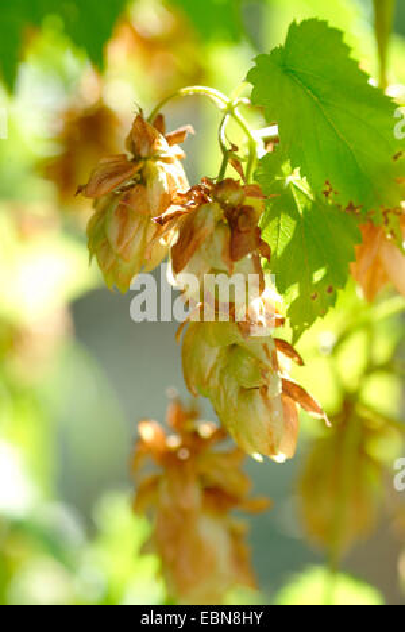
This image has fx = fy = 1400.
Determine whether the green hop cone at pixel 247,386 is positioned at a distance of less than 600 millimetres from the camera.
yes
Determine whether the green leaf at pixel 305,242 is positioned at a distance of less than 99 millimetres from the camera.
no
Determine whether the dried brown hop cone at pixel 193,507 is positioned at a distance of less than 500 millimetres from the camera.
yes
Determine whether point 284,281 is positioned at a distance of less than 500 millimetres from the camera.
yes
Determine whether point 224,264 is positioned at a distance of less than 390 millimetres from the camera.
yes
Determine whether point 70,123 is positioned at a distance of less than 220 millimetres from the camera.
no
